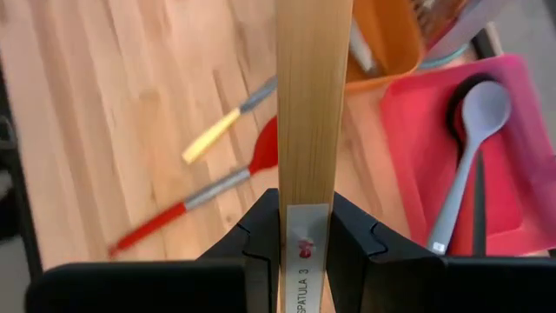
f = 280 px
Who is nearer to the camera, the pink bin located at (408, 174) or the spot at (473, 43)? The pink bin located at (408, 174).
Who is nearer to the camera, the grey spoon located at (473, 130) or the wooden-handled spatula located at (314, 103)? The wooden-handled spatula.
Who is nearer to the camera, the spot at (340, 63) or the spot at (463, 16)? The spot at (340, 63).
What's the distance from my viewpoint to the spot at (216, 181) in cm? 42.4 cm.
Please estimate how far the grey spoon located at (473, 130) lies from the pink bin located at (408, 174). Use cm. 11.2 cm.
